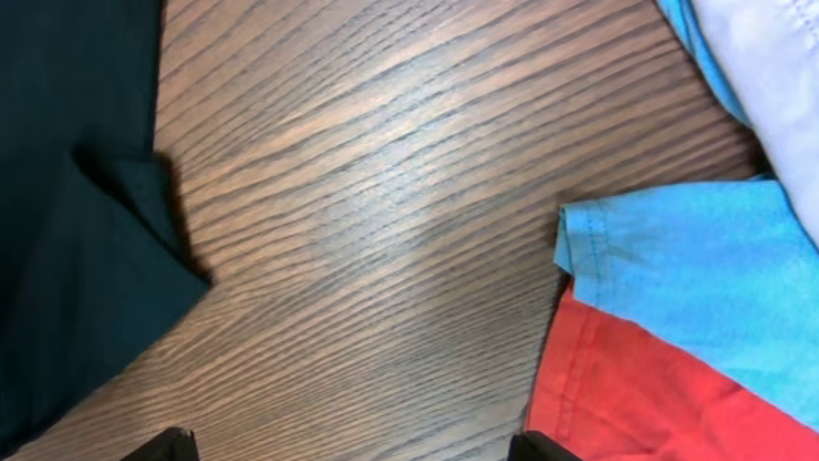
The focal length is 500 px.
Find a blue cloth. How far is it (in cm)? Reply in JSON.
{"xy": [689, 258], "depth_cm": 18.7}
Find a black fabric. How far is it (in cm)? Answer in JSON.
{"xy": [29, 282], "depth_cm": 28.4}
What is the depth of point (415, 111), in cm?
21.1
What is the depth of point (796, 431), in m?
0.199
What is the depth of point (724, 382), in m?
0.202
